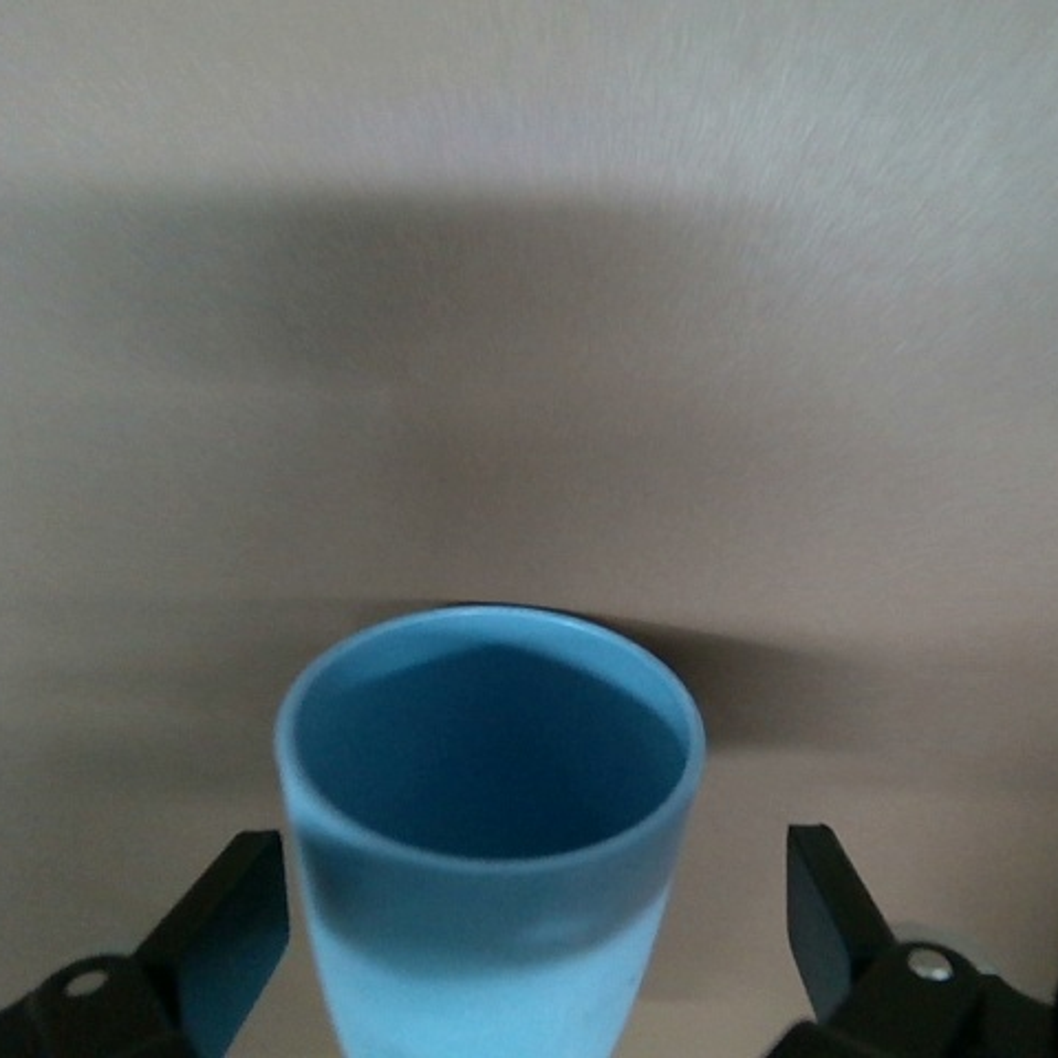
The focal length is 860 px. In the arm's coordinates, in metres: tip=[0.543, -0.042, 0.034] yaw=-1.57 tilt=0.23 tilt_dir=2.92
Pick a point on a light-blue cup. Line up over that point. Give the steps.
Light-blue cup: pixel (492, 761)
Spot straight below the gripper: (537, 843)
Gap right in the picture ≈ -0.014 m
Gap up in the picture ≈ -0.003 m
Picture right, in the arm's axes = (cos(yaw), sin(yaw)) = (cos(-1.57), sin(-1.57)) = (0.001, -1.000)
Picture up, in the arm's axes = (-sin(yaw), cos(yaw)) = (1.000, 0.001)
Move = gap right * picture right + gap up * picture up = -0.014 * (0.001, -1.000) + (-0.003) * (1.000, 0.001) = (-0.003, 0.014) m
Goal = tip + move = (0.543, -0.042) + (-0.003, 0.014) = (0.540, -0.028) m
Length of the move = sqrt((-0.003)^2 + 0.014^2) = 0.014 m
Lined up before moving (within 0.02 m)? 0.014 < 0.02, so yes
